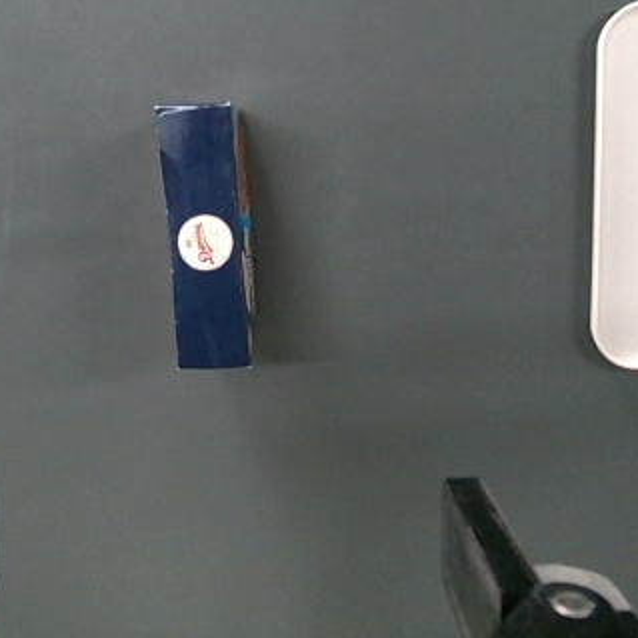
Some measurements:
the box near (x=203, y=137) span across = 4.7cm
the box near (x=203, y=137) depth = 43.8cm
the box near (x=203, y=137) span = 15.3cm
